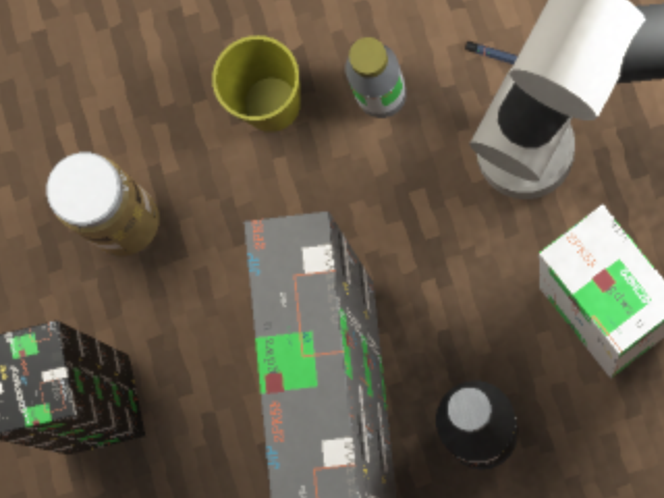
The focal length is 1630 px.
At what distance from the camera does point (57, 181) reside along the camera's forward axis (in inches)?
51.67

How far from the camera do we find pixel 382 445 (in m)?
1.29

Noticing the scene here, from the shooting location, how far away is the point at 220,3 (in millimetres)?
1459

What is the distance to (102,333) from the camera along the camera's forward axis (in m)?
1.42

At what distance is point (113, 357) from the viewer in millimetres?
1350

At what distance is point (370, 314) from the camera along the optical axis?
4.362 ft

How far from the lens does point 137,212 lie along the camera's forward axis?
1.36m

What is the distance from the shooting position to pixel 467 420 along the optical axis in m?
1.13

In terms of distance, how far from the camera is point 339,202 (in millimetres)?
1412
